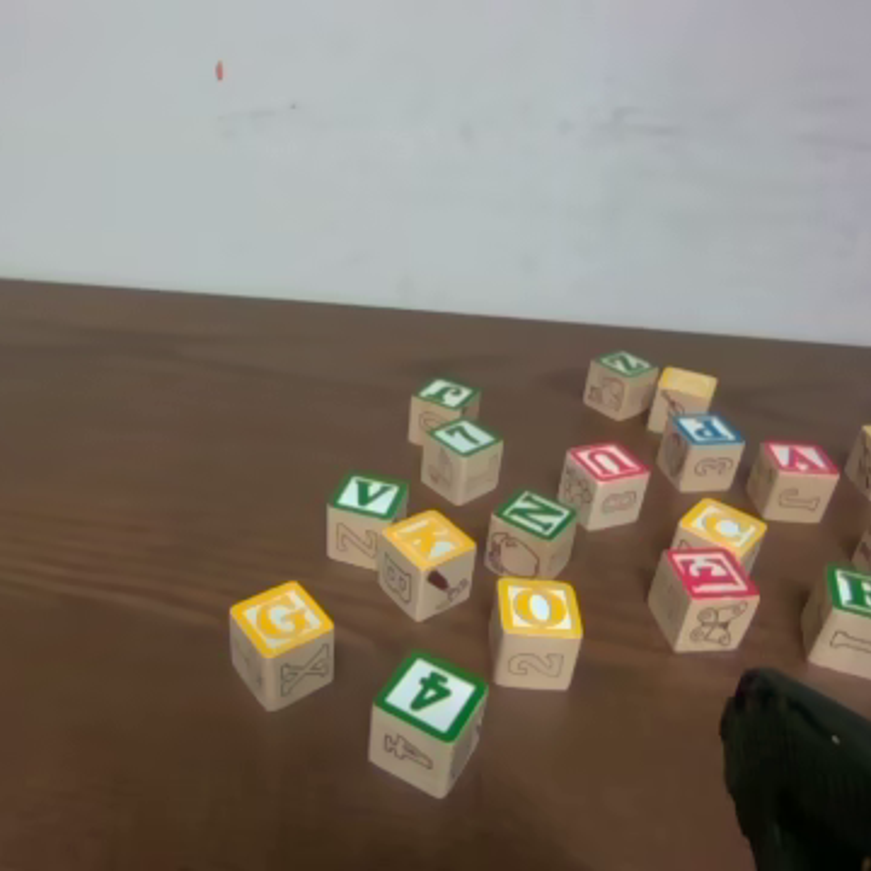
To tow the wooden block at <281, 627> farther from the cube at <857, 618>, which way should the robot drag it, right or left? left
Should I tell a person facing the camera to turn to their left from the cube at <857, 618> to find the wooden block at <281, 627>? no
